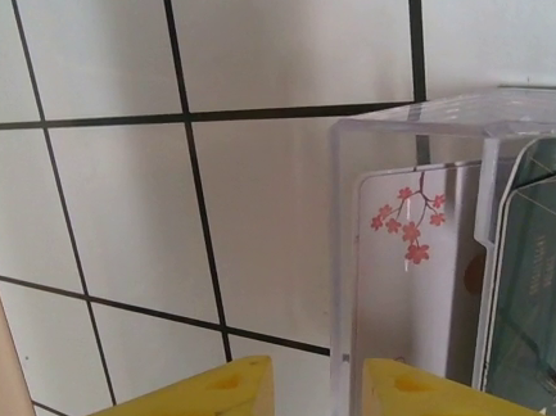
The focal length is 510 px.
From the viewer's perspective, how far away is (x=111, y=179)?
9.98 inches

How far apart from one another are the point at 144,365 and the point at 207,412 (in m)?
0.234

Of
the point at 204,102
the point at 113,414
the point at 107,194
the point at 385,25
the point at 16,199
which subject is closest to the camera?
the point at 113,414

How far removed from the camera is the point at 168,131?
0.222 metres

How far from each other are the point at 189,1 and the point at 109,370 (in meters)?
0.220

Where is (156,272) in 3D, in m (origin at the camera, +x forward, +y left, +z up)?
(0.257, 0.060, -0.032)

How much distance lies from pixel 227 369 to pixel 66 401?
316 mm

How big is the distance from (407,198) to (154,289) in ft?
0.592

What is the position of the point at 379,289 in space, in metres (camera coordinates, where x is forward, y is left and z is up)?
(0.121, -0.024, -0.020)

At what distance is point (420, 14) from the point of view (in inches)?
5.89

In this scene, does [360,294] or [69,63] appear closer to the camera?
[360,294]

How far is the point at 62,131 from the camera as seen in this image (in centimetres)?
26.3

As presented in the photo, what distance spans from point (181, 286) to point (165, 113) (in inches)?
3.30

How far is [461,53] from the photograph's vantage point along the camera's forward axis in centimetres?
14.6

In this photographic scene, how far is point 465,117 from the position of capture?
0.375 feet

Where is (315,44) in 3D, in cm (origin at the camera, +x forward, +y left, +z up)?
(17.2, -1.3, 5.6)

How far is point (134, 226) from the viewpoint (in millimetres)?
255

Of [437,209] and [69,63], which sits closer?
[437,209]

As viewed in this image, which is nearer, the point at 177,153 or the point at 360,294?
the point at 360,294

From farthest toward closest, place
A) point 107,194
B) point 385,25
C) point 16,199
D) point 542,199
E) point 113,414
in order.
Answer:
1. point 16,199
2. point 107,194
3. point 385,25
4. point 542,199
5. point 113,414

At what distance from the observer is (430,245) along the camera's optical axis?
11.8cm

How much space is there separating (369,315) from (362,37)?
0.090 meters

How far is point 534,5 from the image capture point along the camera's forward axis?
0.132 m
